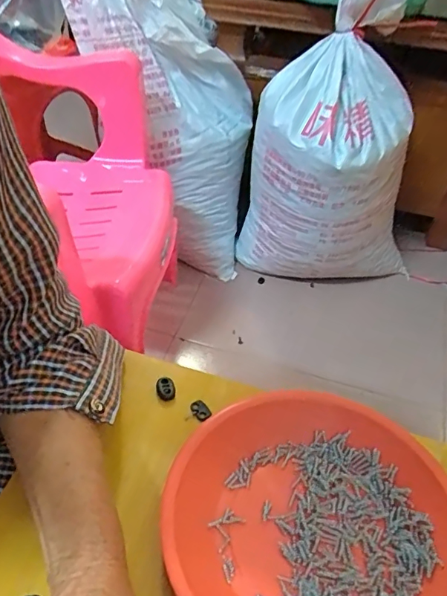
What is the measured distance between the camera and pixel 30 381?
0.304m

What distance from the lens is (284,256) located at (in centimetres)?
110.7

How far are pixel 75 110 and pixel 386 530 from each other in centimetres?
125.6

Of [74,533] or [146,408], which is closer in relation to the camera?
[74,533]

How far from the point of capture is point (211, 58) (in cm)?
100.5

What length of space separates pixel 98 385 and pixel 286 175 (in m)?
0.743

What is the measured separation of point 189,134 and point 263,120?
0.156m

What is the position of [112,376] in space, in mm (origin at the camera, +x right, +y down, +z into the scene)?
(-83, 60, 347)

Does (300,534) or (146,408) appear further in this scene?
(146,408)

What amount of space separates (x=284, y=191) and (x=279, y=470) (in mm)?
746

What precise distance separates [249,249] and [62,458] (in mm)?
932

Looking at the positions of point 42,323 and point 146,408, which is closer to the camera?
point 42,323

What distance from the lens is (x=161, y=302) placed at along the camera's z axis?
1134 mm

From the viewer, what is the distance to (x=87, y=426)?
0.298m

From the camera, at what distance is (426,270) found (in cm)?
134.0

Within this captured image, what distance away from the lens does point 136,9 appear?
3.019 ft

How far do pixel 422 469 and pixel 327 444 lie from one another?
0.065 meters

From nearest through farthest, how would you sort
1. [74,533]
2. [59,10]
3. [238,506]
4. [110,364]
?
[74,533], [238,506], [110,364], [59,10]

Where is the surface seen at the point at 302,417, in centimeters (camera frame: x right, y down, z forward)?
(6.0, 9.2, 35.9)

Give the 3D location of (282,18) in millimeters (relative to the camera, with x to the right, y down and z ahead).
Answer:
(111, -531, 1001)

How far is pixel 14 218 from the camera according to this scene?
27.0 cm

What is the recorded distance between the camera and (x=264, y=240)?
1116mm

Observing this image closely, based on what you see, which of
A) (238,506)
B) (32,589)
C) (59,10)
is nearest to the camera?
(32,589)
